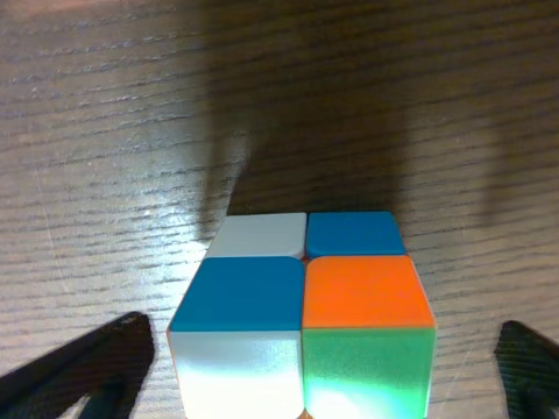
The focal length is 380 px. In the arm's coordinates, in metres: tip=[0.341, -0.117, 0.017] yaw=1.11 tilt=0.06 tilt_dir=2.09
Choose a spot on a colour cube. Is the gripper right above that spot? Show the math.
Colour cube: pixel (295, 338)
Where the gripper would land: (318, 281)
Error right in the picture ~ -0.005 m
Error up in the picture ~ 0.021 m (measured in the arm's xy plane; from this camera angle, the point appears below the landing spot)
Picture right, in the arm's axes = (cos(yaw), sin(yaw)) = (cos(1.11), sin(1.11)) = (0.445, 0.896)
Picture up, in the arm's axes = (-sin(yaw), cos(yaw)) = (-0.896, 0.445)
Move = error right * picture right + error up * picture up = -0.005 * (0.445, 0.896) + 0.021 * (-0.896, 0.445) = (-0.021, 0.005) m
New position = tip + move = (0.341, -0.117) + (-0.021, 0.005) = (0.320, -0.112) m
Length of the move = sqrt((-0.021)**2 + 0.005**2) = 0.022 m
Lined up (within 0.02 m)? 0.022 >= 0.02, so no
